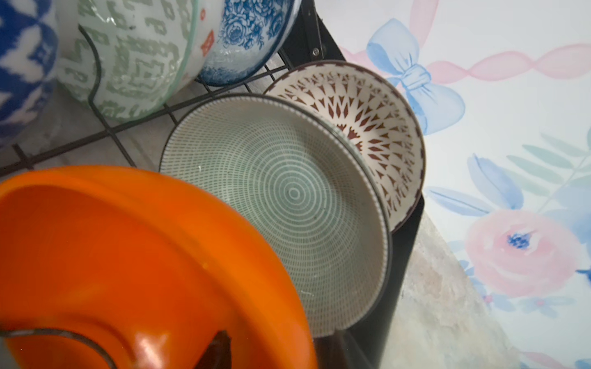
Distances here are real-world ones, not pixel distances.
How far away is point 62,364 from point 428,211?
0.432 metres

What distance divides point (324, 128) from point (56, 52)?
0.086 metres

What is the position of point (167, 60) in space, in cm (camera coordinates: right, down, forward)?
(-7.3, -6.6, 15.5)

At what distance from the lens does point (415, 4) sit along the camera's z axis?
1.034 ft

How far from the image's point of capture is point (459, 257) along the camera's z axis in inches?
17.31

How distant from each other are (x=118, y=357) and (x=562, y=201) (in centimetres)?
45.9

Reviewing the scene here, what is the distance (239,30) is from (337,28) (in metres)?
0.197

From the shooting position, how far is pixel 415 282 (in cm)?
33.0

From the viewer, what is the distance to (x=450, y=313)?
363mm

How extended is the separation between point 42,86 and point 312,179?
10.3 cm

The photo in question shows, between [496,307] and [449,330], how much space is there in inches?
6.71

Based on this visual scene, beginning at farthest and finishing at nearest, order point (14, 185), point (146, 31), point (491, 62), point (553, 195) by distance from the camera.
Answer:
point (553, 195), point (491, 62), point (146, 31), point (14, 185)

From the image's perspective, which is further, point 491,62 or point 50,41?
point 491,62

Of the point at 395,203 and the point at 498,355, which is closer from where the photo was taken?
the point at 395,203

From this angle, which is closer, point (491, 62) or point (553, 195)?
point (491, 62)

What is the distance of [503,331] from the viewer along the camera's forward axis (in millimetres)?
467

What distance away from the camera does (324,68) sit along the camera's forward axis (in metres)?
0.155

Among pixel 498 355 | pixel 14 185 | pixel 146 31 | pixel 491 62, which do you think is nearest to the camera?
pixel 14 185

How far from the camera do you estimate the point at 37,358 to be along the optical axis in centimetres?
9.9

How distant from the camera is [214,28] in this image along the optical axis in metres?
0.111

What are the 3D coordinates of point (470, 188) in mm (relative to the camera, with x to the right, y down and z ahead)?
(235, 6, 383)

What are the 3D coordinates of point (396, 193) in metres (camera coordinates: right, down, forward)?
(0.064, 0.006, 0.181)

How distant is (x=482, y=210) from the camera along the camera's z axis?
1.283ft
